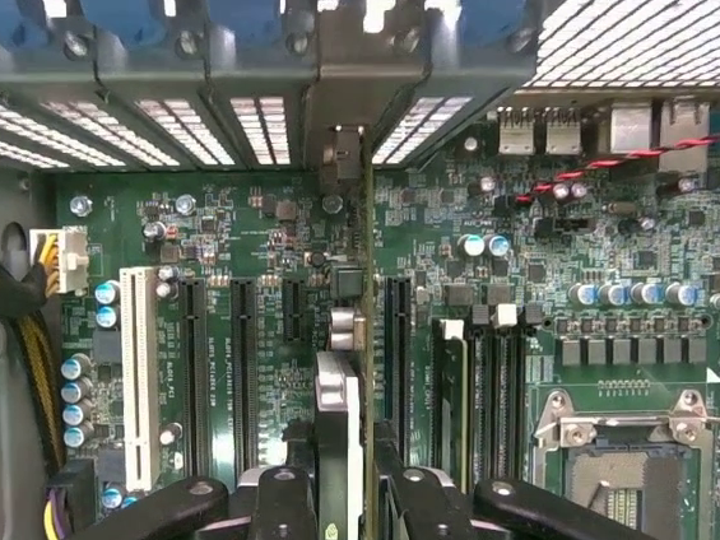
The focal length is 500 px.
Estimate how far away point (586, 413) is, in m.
0.21
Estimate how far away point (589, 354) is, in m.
0.20
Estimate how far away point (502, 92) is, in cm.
10.6
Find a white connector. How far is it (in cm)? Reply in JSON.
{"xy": [73, 257], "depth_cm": 18.2}
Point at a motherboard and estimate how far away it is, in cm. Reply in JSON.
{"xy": [546, 344], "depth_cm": 20.6}
